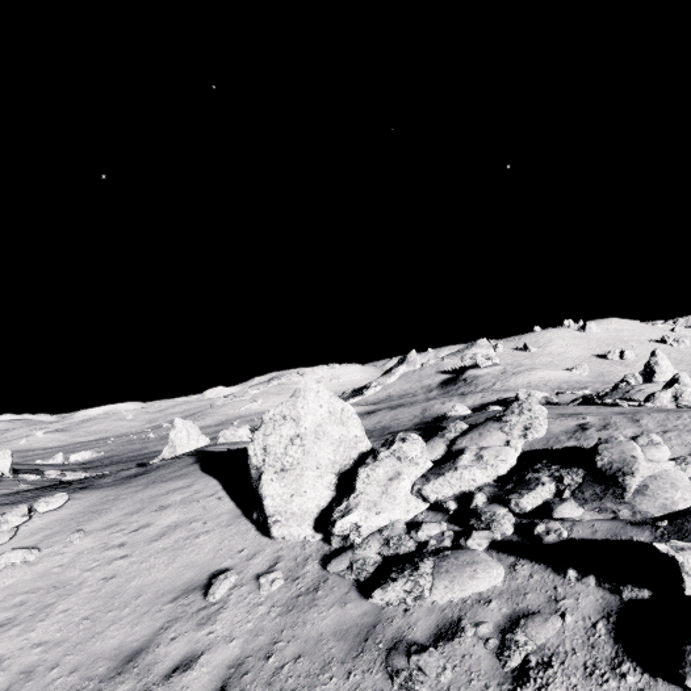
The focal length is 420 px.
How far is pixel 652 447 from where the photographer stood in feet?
23.8

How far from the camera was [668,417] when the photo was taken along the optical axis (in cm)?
1033

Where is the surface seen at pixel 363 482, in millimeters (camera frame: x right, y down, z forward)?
(395, 3050, 8932)

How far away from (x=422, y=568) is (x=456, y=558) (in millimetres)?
561

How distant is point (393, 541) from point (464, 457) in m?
2.50

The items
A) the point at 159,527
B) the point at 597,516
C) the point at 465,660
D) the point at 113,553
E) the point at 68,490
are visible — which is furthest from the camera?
the point at 68,490

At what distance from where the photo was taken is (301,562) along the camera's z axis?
811cm

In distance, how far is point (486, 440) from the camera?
9779 millimetres

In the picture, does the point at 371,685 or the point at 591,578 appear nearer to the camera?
the point at 371,685

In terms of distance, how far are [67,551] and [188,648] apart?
20.9ft

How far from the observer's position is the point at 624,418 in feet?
34.9

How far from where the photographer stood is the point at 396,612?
19.7 feet

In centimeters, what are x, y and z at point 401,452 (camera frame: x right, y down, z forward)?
(126, 249, 929)

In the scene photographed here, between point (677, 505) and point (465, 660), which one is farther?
point (677, 505)

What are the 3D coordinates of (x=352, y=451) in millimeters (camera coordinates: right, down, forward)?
(195, 2753, 10432)

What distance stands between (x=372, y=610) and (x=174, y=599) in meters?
4.29

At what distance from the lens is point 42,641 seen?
7.75 m

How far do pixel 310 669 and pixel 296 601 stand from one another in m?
1.58

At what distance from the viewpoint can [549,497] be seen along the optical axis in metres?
7.17

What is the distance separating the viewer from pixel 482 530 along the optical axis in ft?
23.6

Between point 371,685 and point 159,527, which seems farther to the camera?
point 159,527

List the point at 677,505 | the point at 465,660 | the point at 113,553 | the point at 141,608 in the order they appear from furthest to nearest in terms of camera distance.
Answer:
the point at 113,553 > the point at 141,608 > the point at 677,505 > the point at 465,660

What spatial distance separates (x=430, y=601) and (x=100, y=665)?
5.66 m
